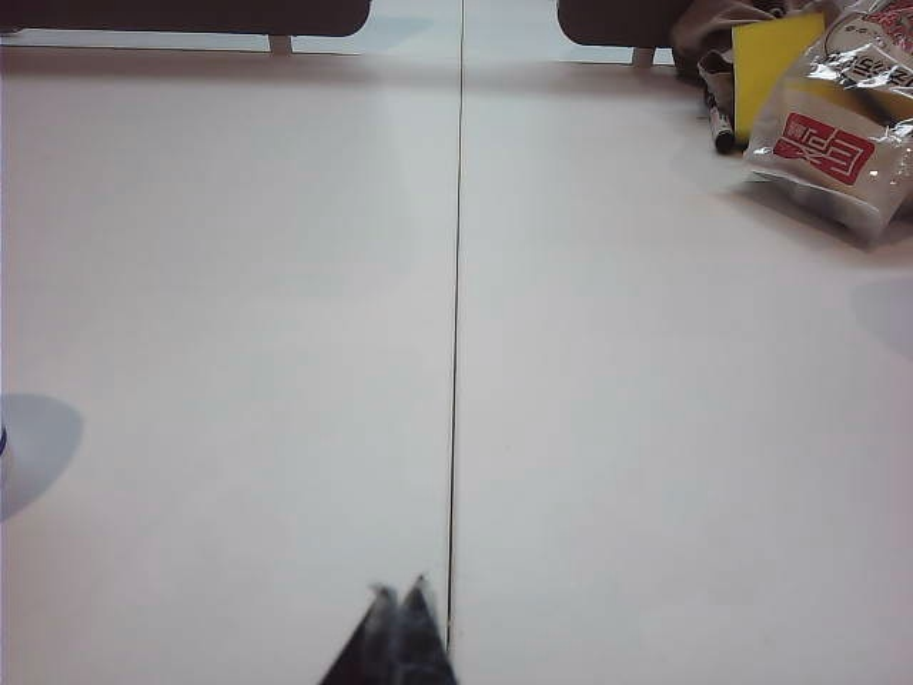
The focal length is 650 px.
The plastic snack bag at pixel x=836, y=143 is positioned to the gripper's right.
Depth-wise, along the approach, the plastic snack bag at pixel x=836, y=143 lies in front of the fingers by 36.3 centimeters.
